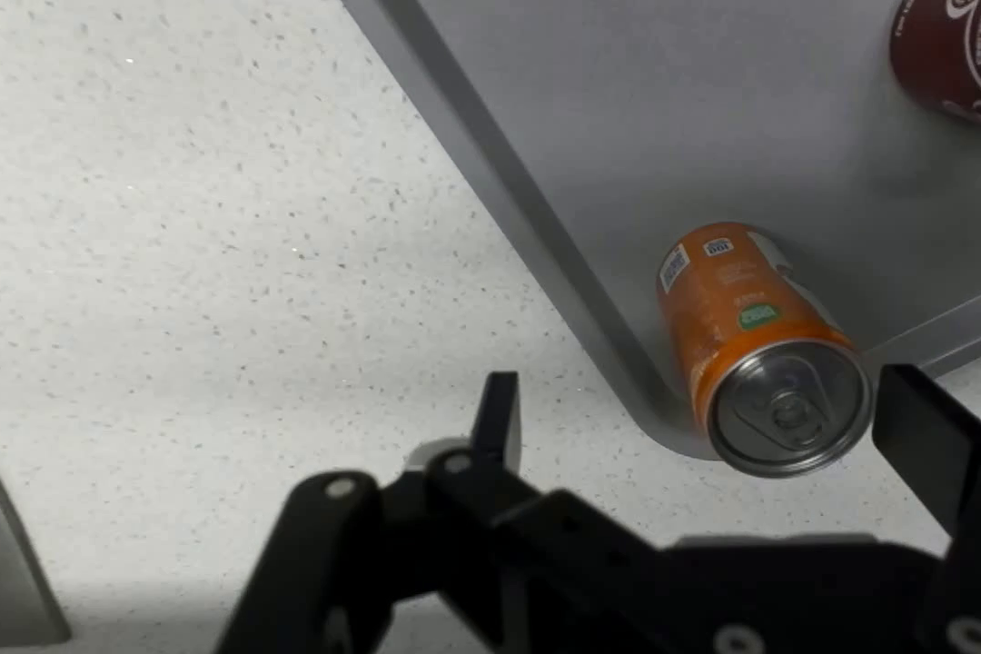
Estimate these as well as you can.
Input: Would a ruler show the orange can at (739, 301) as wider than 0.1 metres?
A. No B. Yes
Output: A
